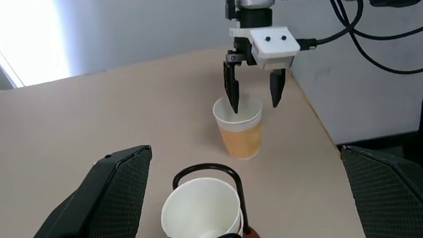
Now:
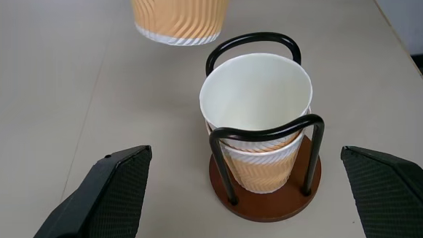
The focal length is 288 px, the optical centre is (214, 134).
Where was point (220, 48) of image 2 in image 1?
[183, 172]
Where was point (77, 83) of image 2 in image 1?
[70, 184]
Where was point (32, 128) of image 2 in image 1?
[27, 226]
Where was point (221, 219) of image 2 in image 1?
out of view
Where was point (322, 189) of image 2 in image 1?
out of view
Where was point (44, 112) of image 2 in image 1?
[39, 210]
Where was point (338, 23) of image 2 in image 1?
[285, 134]
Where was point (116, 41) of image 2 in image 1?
[107, 147]
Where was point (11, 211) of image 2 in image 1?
out of view
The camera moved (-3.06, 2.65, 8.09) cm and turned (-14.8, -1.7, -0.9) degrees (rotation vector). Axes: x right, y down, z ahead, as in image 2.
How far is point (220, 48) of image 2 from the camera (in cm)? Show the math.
Match in image 1: (183, 172)
Lens distortion: small
Without the rotation = (183, 172) rotated by (14.8, 1.7, 0.9) degrees = (192, 97)
Disparity in y = 97 - 48 = 49 px
Pixels from centre = 97 - 134 = -37 px
Depth = (focal length · move down - pixels from centre · move ahead) / disparity = (288 · 2.65 - (-37) · 8.09) / 49 = (763.2 - (-299.33)) / 49 = 1062.53 / 49 = 21.7 cm
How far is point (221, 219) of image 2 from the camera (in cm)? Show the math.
Match in image 1: out of view, so can't triangulate
Estimated depth ≈ 25.3 cm
